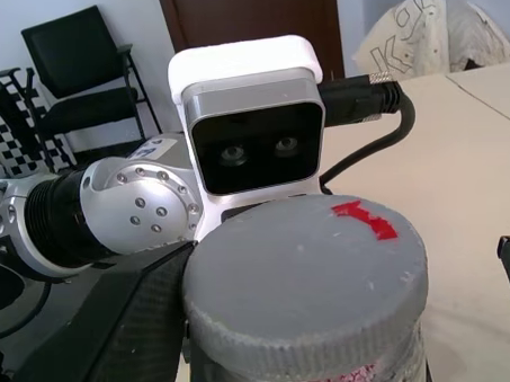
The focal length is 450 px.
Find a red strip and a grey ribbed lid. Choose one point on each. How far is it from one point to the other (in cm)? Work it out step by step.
Red strip: pixel (352, 209), depth ≈ 10.0 cm
Grey ribbed lid: pixel (303, 290), depth ≈ 8.0 cm
Difference in the image plane ≈ 1.8 cm
Depth difference = 10.0 - 8.0 = 2.0 cm
Straight-line distance = √(difference in the image plane² + depth difference²) = √(1.8² + 2.0²) = 2.7 cm
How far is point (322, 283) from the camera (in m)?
0.08
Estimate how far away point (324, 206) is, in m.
0.10
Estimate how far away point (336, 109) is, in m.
0.15
